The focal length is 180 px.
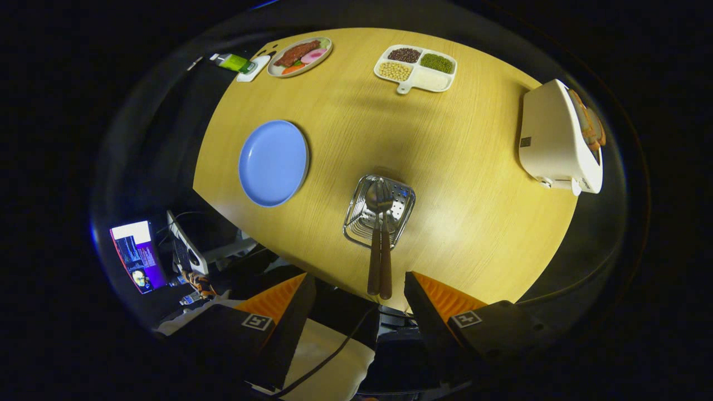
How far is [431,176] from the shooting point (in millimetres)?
283

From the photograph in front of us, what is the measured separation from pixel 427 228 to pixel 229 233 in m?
1.47

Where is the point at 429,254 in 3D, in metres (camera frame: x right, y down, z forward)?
(0.122, 0.095, 0.299)

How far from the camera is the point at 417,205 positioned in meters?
0.29

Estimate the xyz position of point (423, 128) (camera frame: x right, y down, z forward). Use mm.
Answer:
(108, -159, 277)

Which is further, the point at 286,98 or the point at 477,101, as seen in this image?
the point at 286,98

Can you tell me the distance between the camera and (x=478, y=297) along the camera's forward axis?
28.4 cm

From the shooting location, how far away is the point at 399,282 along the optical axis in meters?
0.33

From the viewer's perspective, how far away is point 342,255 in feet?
1.16

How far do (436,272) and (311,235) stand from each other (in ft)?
0.86

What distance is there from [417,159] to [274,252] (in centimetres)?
40.3

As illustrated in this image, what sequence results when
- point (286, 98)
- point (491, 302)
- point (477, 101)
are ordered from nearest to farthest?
point (477, 101) → point (491, 302) → point (286, 98)

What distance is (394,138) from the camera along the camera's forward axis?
29.2cm

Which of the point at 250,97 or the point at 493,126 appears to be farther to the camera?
the point at 250,97

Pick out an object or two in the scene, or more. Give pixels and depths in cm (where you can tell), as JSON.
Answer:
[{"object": "spoon", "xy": [376, 239]}, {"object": "wooden table", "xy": [457, 167], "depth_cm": 27.0}, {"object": "white toaster", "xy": [560, 138]}, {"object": "lit screen", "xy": [137, 254]}, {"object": "blue plate", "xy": [273, 162], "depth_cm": 35.6}, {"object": "wire cutlery holder", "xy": [398, 210]}]

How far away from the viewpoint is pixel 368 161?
1.017 ft

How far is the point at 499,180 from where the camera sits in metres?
0.25

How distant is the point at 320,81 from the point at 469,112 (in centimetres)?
32.6
